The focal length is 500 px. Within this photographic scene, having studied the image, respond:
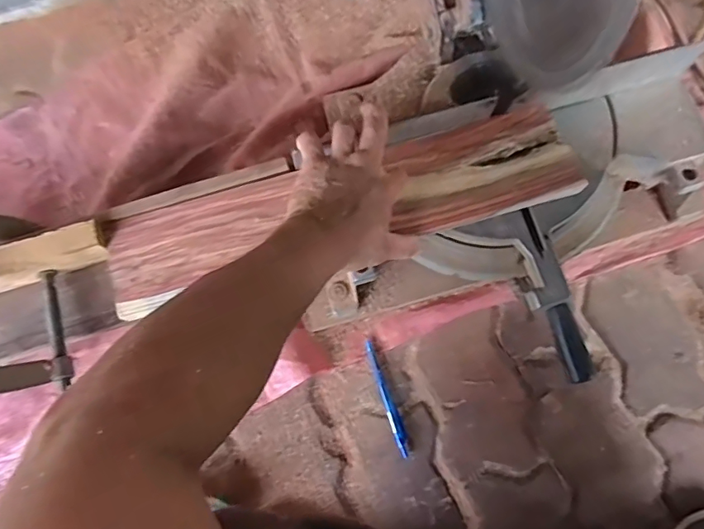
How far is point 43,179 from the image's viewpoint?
2.174 ft

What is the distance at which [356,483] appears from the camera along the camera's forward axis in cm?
57.1

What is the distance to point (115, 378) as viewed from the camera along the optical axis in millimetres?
218

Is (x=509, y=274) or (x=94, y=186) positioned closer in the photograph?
(x=509, y=274)

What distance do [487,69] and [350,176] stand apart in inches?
8.77

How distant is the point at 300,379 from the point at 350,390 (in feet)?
0.214

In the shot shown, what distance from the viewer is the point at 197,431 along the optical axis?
0.735 feet

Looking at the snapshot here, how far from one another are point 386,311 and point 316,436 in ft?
0.550

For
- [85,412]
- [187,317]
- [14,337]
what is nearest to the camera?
[85,412]

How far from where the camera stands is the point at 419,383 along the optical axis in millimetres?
597

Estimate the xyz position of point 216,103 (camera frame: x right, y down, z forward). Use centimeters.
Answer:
(-18.3, -21.7, 67.0)

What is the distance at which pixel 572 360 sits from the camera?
504 millimetres

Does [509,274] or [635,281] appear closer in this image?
[509,274]

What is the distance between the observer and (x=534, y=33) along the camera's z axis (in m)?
0.422

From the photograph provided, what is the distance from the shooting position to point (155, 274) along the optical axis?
19.30 inches

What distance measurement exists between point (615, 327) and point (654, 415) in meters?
0.108

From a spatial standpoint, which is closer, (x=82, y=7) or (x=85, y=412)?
(x=85, y=412)

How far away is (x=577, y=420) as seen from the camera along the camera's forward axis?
58.2 centimetres

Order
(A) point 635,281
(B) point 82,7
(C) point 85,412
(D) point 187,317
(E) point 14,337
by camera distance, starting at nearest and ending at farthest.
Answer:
(C) point 85,412 → (D) point 187,317 → (E) point 14,337 → (A) point 635,281 → (B) point 82,7

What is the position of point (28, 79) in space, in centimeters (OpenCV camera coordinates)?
(-47.2, -26.9, 72.2)

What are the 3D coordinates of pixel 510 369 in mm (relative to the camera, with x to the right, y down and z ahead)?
(190, 127, 597)

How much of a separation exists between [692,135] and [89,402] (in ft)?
2.020

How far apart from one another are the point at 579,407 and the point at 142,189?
0.593 meters
